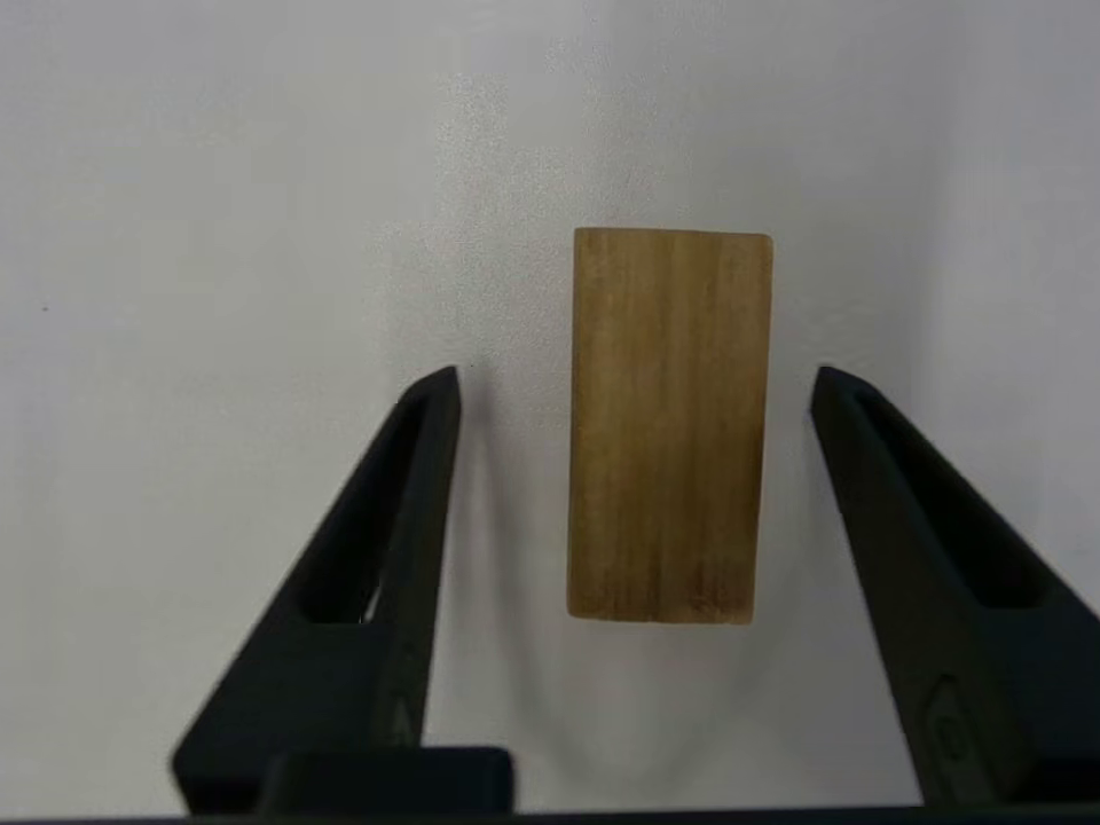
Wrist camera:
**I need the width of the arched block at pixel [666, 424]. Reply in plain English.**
It's about 0.028 metres across.

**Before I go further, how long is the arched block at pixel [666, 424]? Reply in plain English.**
0.056 metres end to end.

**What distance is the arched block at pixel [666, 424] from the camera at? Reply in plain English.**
The depth is 0.106 metres.

